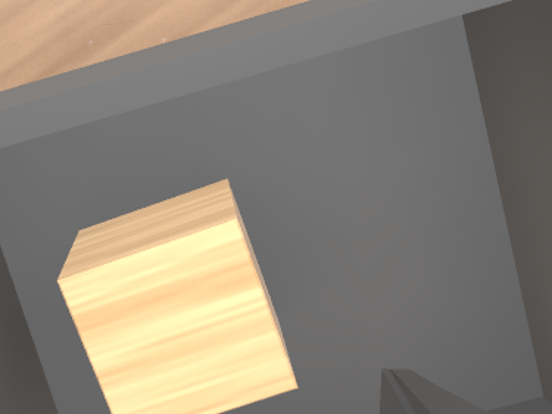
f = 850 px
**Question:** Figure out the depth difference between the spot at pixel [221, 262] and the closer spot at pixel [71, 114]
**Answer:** roughly 0.035 m

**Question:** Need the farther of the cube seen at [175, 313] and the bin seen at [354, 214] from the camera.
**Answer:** the bin

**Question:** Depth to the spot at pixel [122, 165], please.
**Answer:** roughly 0.212 m

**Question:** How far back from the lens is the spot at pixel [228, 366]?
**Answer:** roughly 0.185 m

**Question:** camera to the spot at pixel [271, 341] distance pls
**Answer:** roughly 0.184 m

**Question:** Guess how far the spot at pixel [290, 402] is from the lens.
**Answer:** roughly 0.233 m

